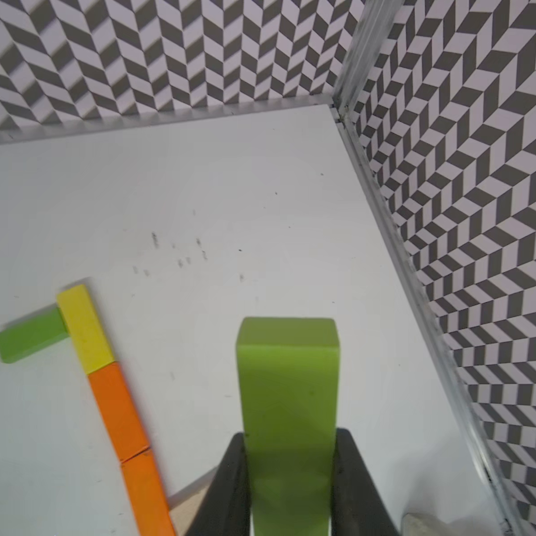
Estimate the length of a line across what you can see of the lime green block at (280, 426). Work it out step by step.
Physical size ≈ 2.4 cm
Edge pixels: (244, 426), (336, 426)
Apparent size = 336 − 244 = 92 px
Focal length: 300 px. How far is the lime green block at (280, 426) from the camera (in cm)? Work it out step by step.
Depth = focal length × physical size ÷ apparent size = 300 × 2.4 ÷ 92 = 7.8 cm
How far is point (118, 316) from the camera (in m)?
0.342
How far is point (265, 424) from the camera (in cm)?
7.8
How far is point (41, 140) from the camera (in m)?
0.391
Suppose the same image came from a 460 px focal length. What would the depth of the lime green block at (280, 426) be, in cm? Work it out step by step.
Depth = focal length × physical size ÷ apparent size = 460 × 2.4 ÷ 92 = 12.0 cm
